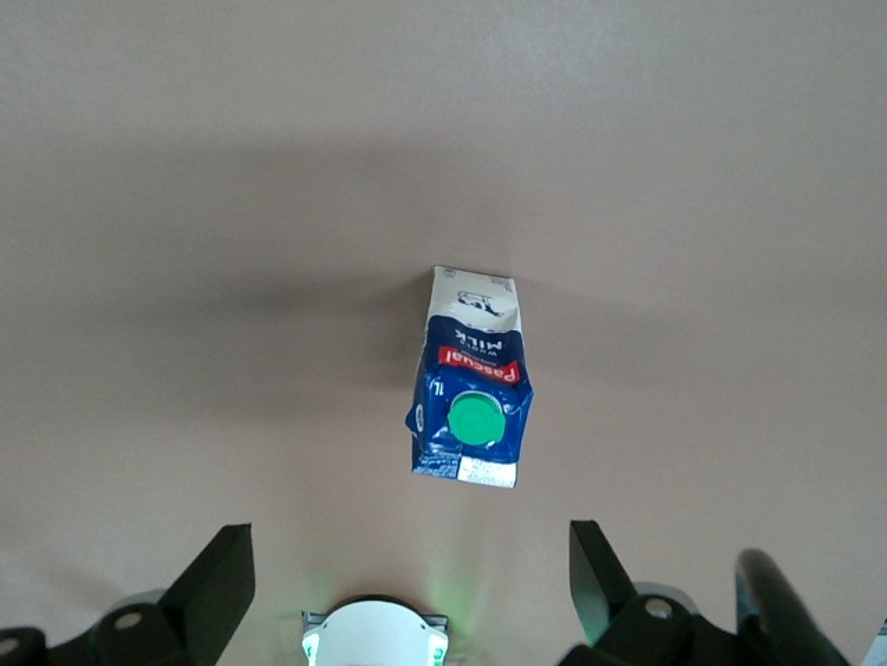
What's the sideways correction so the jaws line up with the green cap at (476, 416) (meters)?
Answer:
0.030 meters right
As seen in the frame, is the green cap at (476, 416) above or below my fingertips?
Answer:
above
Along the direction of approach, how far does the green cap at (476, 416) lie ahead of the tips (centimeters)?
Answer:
16.2 centimeters
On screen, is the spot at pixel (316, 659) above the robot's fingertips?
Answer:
no
